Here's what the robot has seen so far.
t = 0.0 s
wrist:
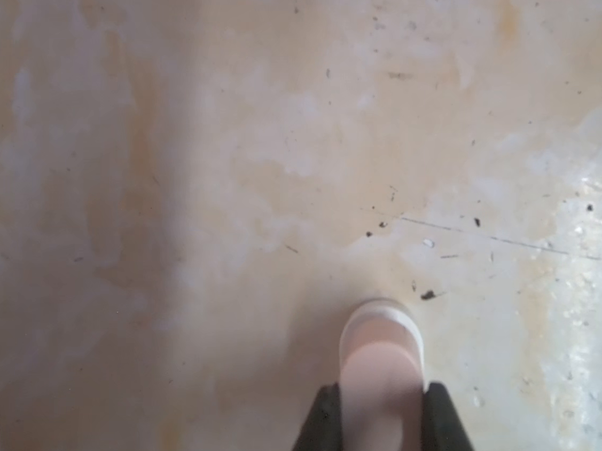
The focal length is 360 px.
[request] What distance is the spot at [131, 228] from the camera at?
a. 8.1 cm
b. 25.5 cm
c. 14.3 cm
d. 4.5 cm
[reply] c.
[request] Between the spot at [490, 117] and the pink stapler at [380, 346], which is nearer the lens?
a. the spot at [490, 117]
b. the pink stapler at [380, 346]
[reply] b.
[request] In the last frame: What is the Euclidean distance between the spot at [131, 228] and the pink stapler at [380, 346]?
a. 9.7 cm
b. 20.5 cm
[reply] a.
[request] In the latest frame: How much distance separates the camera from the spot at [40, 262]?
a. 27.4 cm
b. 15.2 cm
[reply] b.
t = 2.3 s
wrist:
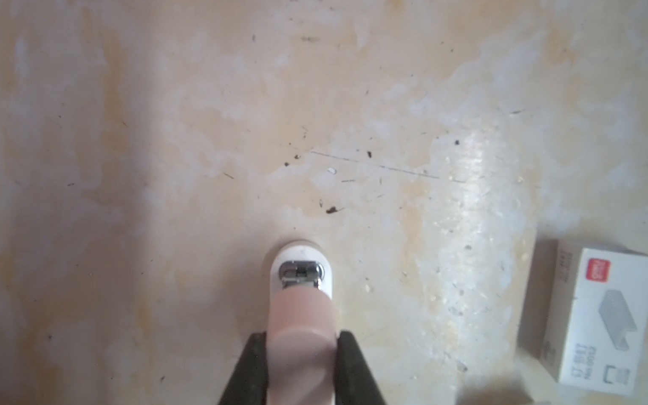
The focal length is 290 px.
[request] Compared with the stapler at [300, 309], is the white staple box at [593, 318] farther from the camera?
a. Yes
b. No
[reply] a.
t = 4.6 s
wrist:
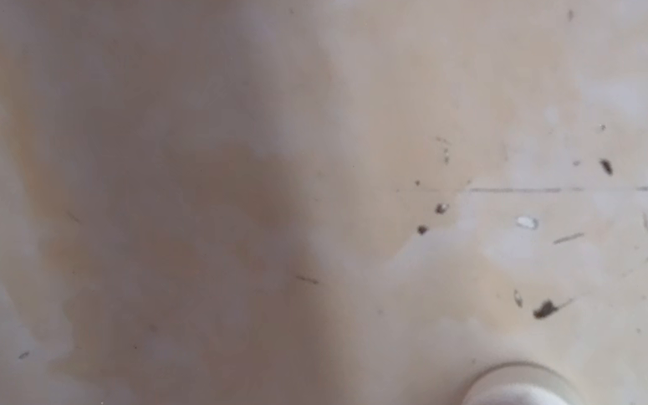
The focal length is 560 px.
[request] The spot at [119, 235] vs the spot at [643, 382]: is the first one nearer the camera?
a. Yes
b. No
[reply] b.
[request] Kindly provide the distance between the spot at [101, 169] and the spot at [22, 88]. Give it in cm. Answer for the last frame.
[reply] 2.1 cm
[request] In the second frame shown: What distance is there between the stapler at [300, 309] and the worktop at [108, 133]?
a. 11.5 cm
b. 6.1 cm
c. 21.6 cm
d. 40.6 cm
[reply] a.
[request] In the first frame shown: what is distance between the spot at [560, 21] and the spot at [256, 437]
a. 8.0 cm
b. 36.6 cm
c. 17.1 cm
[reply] c.
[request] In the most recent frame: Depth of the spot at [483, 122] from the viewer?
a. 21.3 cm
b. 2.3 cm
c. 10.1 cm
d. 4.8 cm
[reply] c.
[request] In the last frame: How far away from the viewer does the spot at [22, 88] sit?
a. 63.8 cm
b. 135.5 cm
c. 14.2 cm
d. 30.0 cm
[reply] c.
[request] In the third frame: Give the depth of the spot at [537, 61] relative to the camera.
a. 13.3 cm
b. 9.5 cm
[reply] b.
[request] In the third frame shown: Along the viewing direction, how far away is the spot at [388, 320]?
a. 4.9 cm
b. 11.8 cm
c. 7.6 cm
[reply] b.
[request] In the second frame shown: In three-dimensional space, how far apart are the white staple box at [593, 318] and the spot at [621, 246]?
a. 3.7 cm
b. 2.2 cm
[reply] a.
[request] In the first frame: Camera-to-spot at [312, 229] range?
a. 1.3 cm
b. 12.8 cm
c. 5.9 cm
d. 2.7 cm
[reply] b.
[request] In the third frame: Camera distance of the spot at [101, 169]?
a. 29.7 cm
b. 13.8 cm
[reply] b.
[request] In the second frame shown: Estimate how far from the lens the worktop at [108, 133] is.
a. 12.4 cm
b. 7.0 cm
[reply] a.
